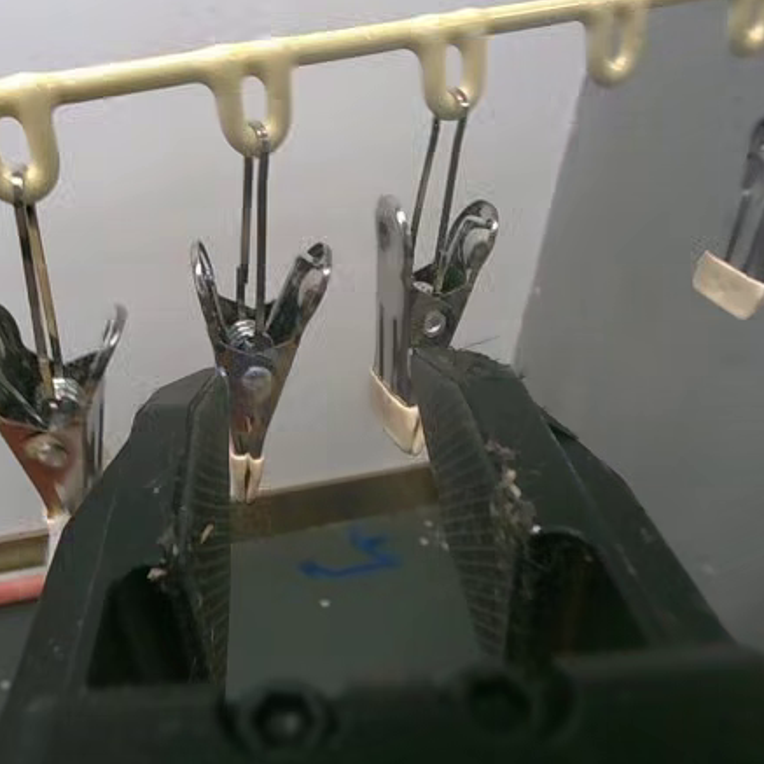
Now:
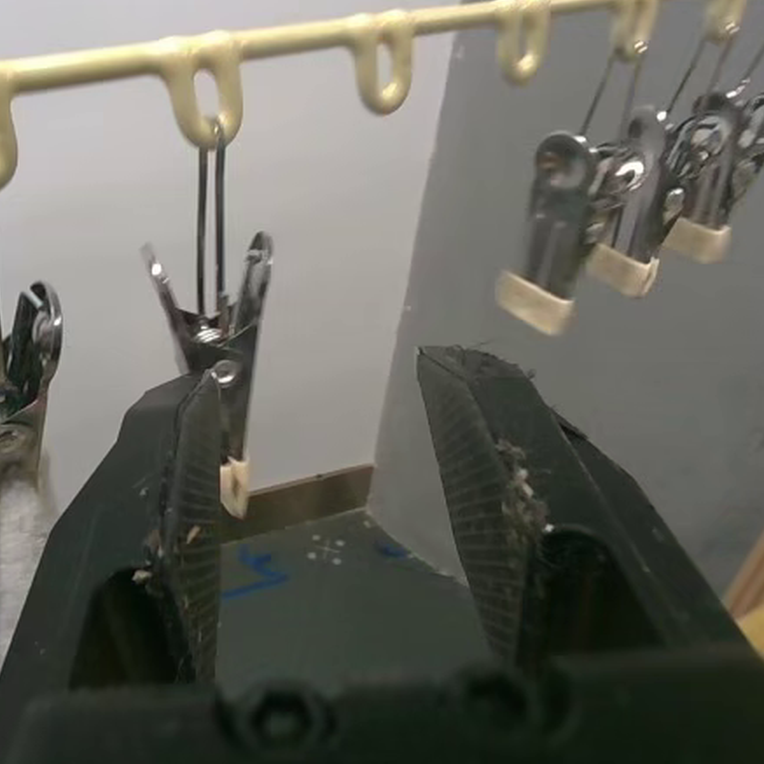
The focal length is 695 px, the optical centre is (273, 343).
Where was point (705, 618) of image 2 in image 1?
on the gripper
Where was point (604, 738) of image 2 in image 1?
on the gripper
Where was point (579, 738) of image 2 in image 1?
on the gripper
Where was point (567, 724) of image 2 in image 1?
on the gripper
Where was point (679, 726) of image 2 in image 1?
on the gripper
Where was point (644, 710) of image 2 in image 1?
on the gripper
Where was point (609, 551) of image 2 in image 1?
on the gripper
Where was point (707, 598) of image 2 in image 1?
on the gripper
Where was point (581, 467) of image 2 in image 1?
on the gripper
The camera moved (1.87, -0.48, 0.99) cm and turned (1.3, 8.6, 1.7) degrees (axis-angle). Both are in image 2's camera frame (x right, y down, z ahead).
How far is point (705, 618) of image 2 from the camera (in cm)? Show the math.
Same point in image 1: it moves with the camera, so can't triangulate
Depth ≈ 6.2 cm
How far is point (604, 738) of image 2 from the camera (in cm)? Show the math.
Same point in image 1: it moves with the camera, so can't triangulate
Depth ≈ 4.8 cm
